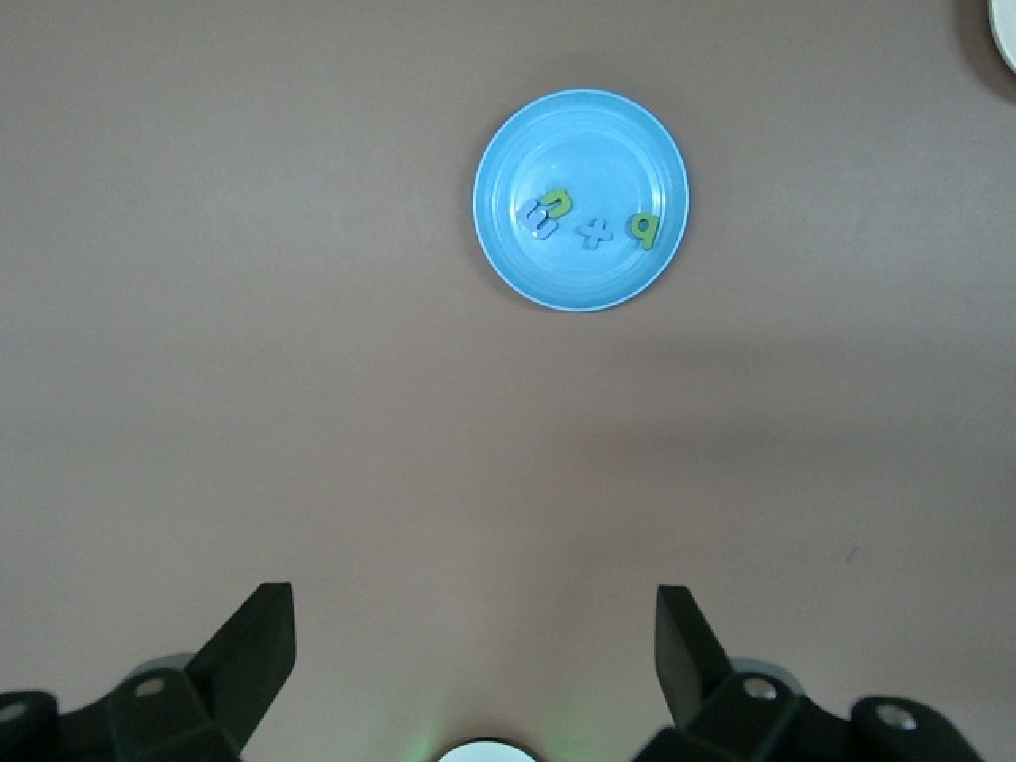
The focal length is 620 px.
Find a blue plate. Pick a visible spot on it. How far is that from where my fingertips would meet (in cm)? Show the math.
Where the fingertips would meet: at (474, 620), depth ~ 16.4 cm
Blue plate: at (580, 200), depth ~ 58.6 cm
Ahead = object depth - fingertip depth = 58.6 - 16.4 = 42.2 cm
Right of the fingertips ~ 7.4 cm
Down from the fingertips ~ -24.0 cm
Distance = sqrt(ahead**2 + right**2 + down**2) = sqrt(42.2**2 + 7.4**2 + (-24.0)**2) = 49.1 cm
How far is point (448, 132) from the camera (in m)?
0.58
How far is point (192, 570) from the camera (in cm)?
68.2
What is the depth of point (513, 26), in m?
0.56
